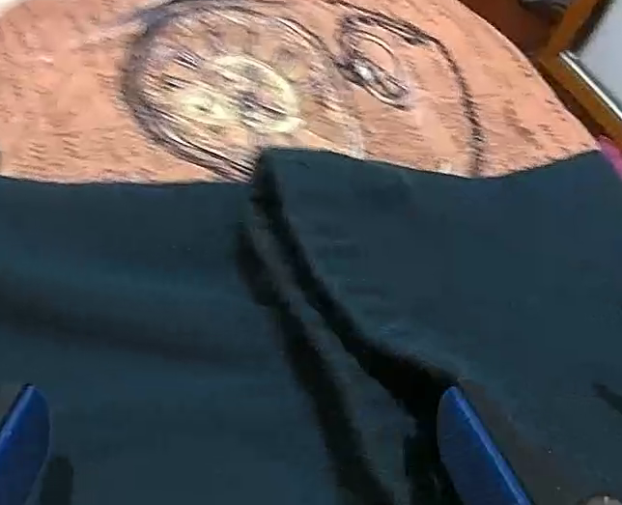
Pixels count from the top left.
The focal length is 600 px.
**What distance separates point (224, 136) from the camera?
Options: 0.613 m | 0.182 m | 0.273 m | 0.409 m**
0.273 m

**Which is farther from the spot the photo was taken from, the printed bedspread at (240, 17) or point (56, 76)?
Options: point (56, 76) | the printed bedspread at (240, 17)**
the printed bedspread at (240, 17)

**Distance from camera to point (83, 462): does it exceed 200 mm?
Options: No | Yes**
No

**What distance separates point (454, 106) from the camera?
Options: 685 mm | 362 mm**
362 mm

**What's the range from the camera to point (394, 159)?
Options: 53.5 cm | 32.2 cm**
32.2 cm

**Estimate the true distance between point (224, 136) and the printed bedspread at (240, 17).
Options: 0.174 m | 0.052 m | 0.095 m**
0.095 m

